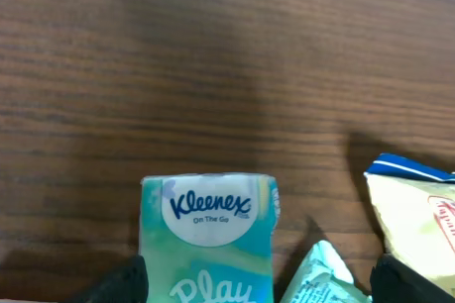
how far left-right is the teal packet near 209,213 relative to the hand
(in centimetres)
It's 1.7 centimetres to the left.
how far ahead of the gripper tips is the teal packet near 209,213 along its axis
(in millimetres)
28 millimetres more.
